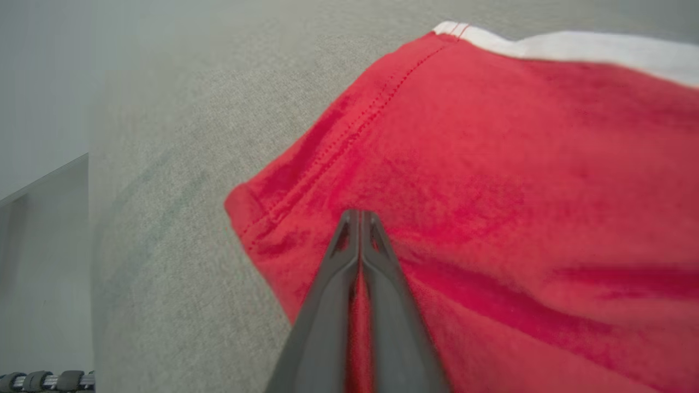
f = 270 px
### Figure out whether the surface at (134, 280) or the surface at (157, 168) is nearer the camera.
The surface at (134, 280)

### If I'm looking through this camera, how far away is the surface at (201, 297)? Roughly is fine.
0.13 metres

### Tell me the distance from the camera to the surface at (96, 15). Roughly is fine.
0.56 metres

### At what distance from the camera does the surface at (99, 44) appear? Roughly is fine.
0.60 metres

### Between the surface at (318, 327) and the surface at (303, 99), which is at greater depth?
The surface at (303, 99)

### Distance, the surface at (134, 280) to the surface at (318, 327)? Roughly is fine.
0.14 metres

